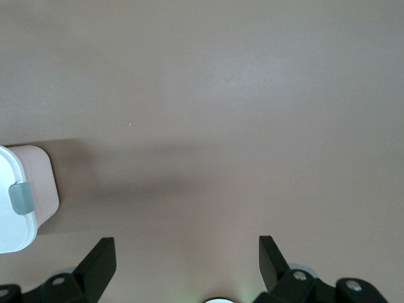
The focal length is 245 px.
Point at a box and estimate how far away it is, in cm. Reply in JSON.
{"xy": [22, 190], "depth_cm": 49.5}
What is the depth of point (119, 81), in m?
0.595
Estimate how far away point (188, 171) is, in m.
0.635
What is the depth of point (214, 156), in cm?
62.6
